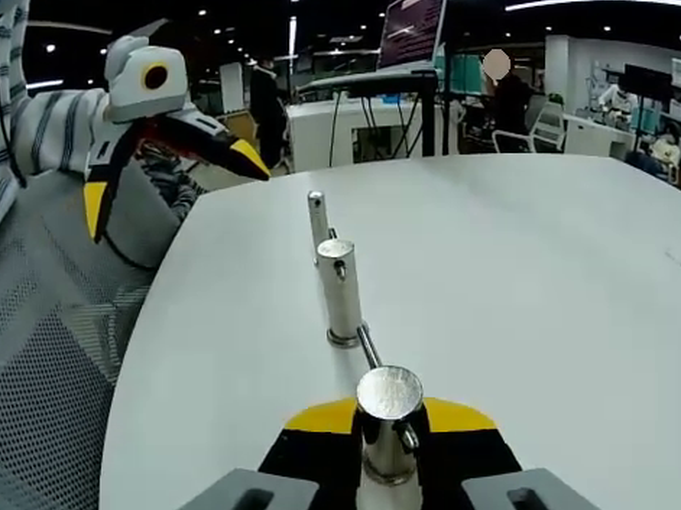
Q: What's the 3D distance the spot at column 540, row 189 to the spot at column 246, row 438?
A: around 0.487 metres
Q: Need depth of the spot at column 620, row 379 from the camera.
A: around 0.117 metres
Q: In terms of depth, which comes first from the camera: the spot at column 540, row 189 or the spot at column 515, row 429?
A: the spot at column 515, row 429
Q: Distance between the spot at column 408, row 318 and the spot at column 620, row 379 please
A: around 0.153 metres
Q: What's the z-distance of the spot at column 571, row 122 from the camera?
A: around 2.274 metres
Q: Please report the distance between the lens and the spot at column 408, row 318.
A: around 0.198 metres
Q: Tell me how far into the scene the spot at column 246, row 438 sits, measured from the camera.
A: around 0.132 metres
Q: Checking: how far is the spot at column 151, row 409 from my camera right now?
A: around 0.145 metres
